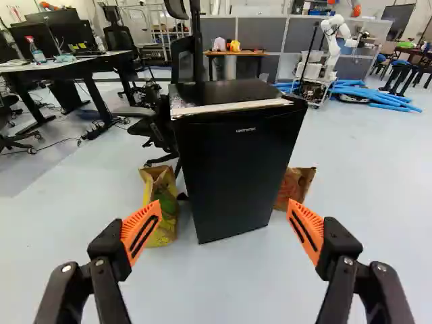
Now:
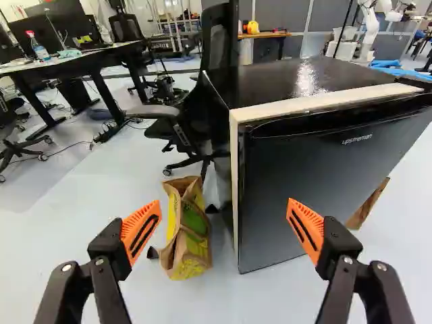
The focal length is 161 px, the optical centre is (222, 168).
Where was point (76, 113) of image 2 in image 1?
[66, 112]
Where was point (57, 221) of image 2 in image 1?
[44, 204]
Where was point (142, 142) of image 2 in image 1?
[128, 141]
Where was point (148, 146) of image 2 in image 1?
[133, 144]
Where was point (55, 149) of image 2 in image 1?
[44, 144]
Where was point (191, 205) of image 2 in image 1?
[163, 190]
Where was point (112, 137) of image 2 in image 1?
[99, 135]
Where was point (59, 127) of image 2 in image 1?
[49, 125]
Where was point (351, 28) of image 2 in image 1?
[316, 51]
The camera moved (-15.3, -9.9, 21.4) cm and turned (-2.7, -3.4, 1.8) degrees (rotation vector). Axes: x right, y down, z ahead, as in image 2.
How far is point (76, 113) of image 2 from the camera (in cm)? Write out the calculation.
Same point in image 1: (66, 112)
Lens distortion: small
Corrected for the turn = (66, 112) rotated by (2.7, 3.4, -1.8) degrees = (80, 111)
Disparity in x = 80 - 76 = 4 px, too small to triangulate
Estimated depth: about 253.8 cm
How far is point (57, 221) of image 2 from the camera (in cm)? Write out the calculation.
Same point in image 1: (44, 204)
Lens distortion: too large to triangulate
Estimated depth: about 108.6 cm
